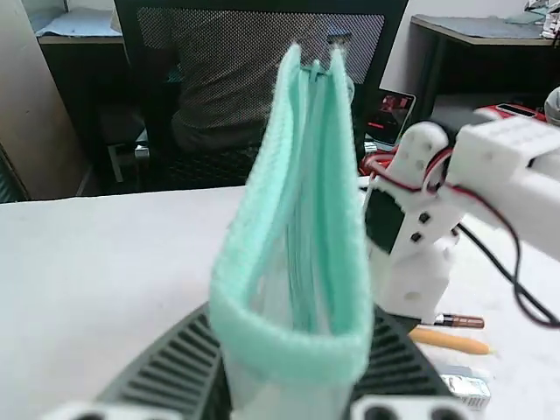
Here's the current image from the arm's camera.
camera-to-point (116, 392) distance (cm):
11.0
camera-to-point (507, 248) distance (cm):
40.7
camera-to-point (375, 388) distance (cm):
11.3
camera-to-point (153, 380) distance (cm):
11.5
